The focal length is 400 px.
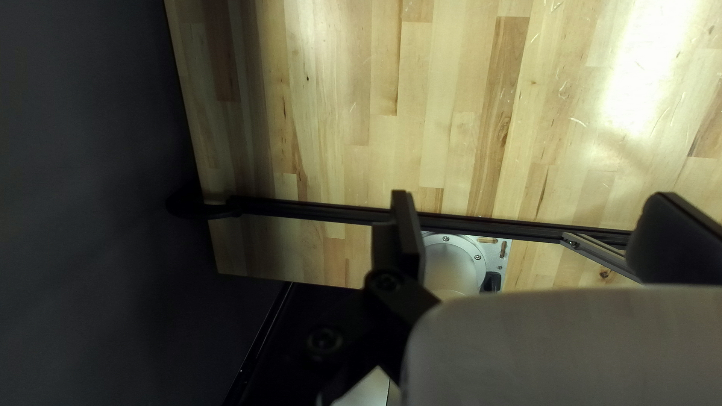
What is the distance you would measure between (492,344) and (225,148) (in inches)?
22.36

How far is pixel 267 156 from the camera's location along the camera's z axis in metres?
0.577

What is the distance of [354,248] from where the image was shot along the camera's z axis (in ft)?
2.057

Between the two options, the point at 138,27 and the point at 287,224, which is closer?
the point at 138,27

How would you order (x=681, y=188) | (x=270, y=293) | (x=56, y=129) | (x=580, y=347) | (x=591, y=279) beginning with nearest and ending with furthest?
(x=580, y=347), (x=56, y=129), (x=681, y=188), (x=591, y=279), (x=270, y=293)

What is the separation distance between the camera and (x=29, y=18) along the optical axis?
376mm

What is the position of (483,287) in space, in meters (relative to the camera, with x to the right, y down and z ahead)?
(0.186, 0.120, 0.608)

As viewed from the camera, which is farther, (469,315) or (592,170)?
(592,170)

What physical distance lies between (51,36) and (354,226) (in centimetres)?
41.4

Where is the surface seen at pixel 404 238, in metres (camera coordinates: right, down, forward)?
(0.012, 0.009, 0.114)

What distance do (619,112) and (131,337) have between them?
26.72 inches

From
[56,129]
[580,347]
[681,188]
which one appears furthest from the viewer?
[681,188]

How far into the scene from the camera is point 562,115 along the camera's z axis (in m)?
0.484

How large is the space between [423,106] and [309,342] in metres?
0.453

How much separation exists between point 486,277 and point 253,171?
1.260 ft

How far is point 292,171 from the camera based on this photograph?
0.581 metres

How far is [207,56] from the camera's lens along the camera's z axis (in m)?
0.521

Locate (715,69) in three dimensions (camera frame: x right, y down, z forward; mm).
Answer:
(387, -151, 435)

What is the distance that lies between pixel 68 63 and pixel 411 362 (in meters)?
0.502

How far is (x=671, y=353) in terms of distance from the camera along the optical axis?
65 millimetres

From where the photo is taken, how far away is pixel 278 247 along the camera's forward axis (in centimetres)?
65.0

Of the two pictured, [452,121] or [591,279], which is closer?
[452,121]

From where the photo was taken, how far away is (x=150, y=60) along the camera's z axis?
528 millimetres
